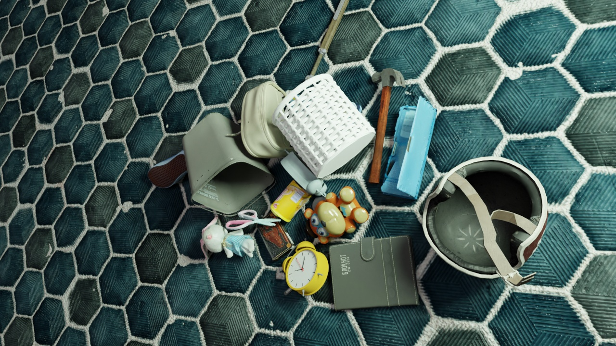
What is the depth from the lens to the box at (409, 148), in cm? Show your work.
Edge pixels: (421, 96), (398, 196)
True size across the line of sight ≈ 24.5 cm
Size in pixels = √((421 − 398)² + (196 − 96)²) = 103 px
Focal length ≈ 440 px
Depth = focal length × true size / size in pixels = 440 × 24.5 / 103 = 104.7 cm
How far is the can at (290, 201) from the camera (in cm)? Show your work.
Edge pixels: (301, 187), (276, 217)
True size across the line of sight ≈ 10.4 cm
Size in pixels = √((301 − 276)² + (217 − 187)²) = 39 px
Depth = focal length × true size / size in pixels = 440 × 10.4 / 39 = 117.3 cm
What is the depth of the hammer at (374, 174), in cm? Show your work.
Edge pixels: (382, 69), (379, 183)
True size across the line of sight ≈ 29.0 cm
Size in pixels = √((382 − 379)² + (183 − 69)²) = 114 px
Depth = focal length × true size / size in pixels = 440 × 29.0 / 114 = 111.9 cm
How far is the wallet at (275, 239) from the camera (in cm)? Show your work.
Edge pixels: (268, 213), (290, 251)
True size across the line of sight ≈ 12.0 cm
Size in pixels = √((290 − 268)² + (251 − 213)²) = 44 px
Depth = focal length × true size / size in pixels = 440 × 12.0 / 44 = 120.0 cm
